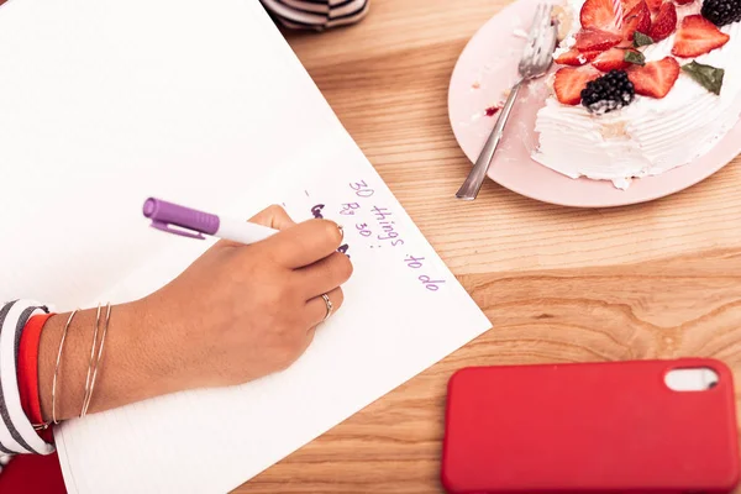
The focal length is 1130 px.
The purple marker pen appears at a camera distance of 58.6 cm.
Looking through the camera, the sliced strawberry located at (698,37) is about 67.7 cm away.
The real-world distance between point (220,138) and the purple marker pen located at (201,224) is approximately 19.1 cm.
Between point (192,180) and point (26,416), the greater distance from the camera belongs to point (192,180).
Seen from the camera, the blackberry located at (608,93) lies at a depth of 66.4 cm.
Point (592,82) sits 67.0 cm from the camera.
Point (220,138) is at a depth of 76.6 cm.
